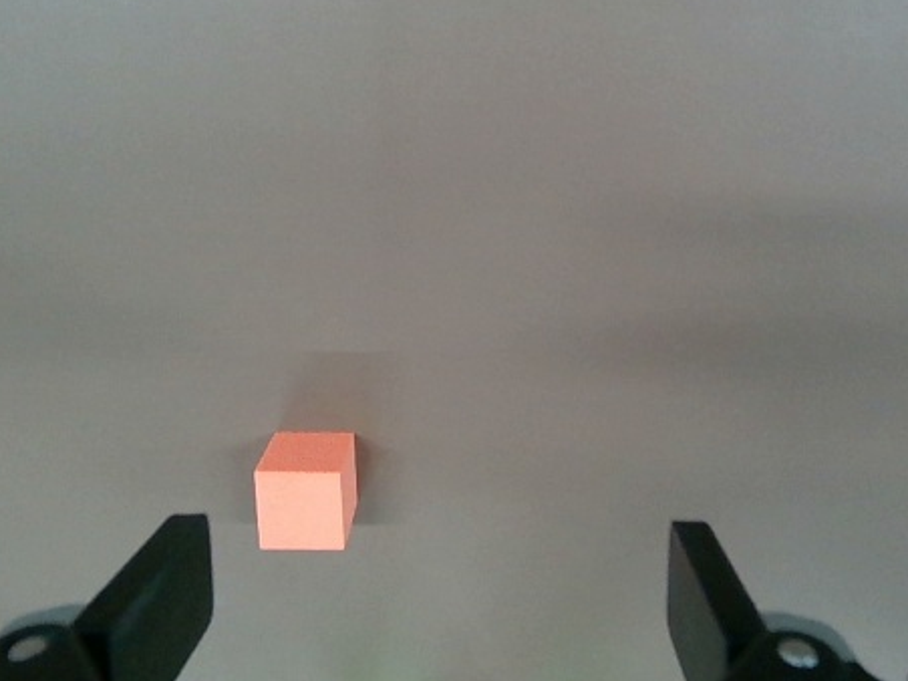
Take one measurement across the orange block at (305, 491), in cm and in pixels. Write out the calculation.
Real size ≈ 8.1 cm
Opposite edges: (305, 434), (305, 549)
Size in the image = 549 - 434 = 115 px
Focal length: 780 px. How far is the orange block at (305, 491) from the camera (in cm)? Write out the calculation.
Depth = focal length · real size / size in the image = 780 · 8.1 / 115 = 54.9 cm
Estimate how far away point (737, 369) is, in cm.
58.5
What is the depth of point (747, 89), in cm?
53.0
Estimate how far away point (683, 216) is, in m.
0.55
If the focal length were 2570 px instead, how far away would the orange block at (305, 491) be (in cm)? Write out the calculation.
Depth = focal length · real size / size in the image = 2570 · 8.1 / 115 = 181.0 cm
